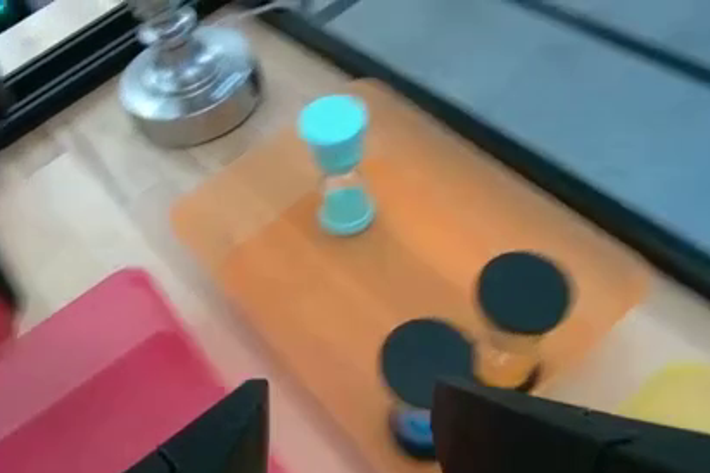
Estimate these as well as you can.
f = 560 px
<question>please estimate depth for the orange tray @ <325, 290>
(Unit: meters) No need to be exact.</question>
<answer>0.41 meters</answer>
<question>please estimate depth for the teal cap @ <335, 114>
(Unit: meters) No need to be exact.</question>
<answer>0.36 meters</answer>
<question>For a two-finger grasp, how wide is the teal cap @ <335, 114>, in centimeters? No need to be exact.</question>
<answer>4 centimeters</answer>
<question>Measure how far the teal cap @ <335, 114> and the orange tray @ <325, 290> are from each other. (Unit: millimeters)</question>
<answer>124 millimeters</answer>
